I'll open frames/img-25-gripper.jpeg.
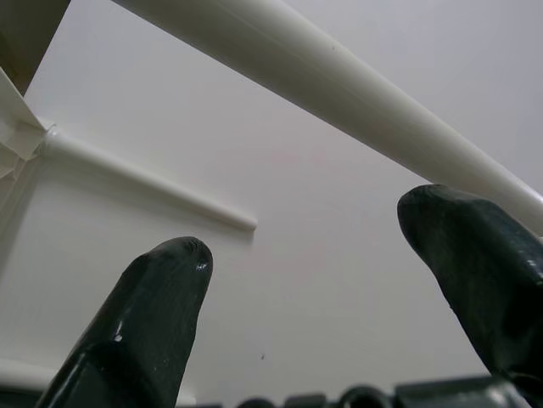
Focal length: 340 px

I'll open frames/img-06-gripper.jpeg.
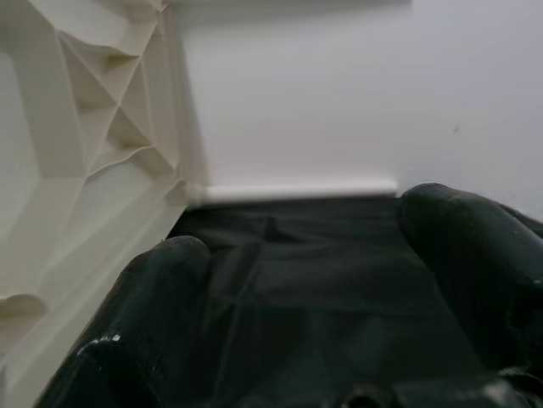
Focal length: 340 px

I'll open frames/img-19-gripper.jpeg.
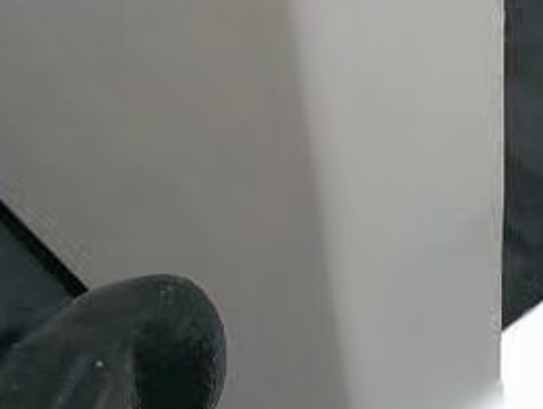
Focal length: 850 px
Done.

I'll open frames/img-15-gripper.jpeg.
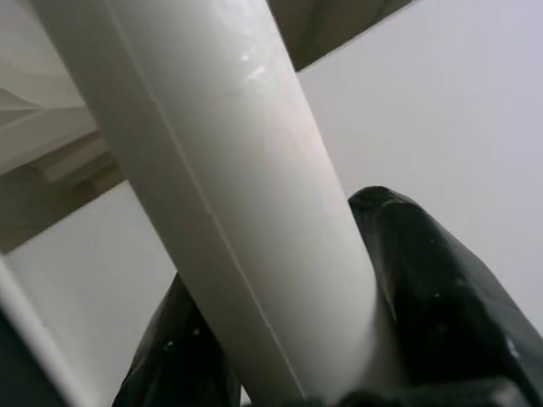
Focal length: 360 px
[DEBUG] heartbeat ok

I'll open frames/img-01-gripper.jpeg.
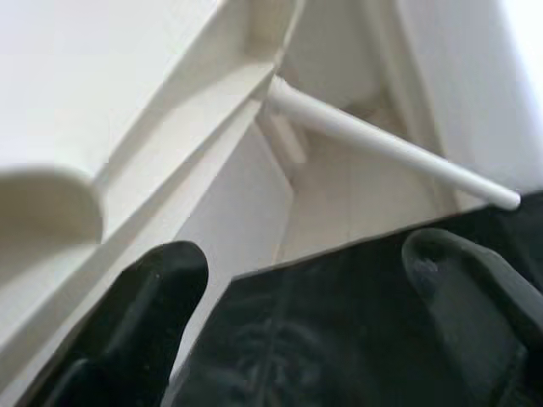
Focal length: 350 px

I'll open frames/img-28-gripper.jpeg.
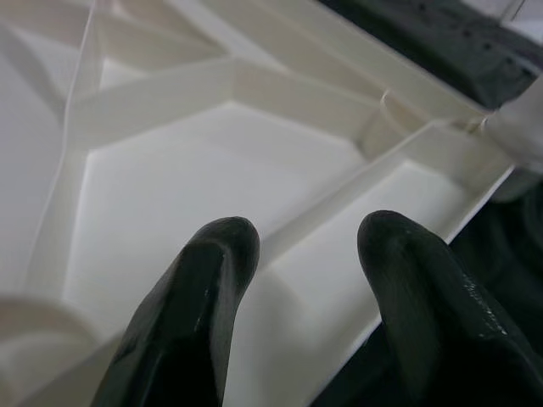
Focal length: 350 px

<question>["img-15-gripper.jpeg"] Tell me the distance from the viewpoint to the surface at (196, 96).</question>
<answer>6 cm</answer>
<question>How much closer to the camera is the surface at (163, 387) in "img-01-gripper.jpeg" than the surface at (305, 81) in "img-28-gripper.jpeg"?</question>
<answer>15 cm</answer>
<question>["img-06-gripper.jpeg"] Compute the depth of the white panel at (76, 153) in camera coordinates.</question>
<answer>25 cm</answer>
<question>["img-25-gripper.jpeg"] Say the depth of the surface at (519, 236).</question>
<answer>6 cm</answer>
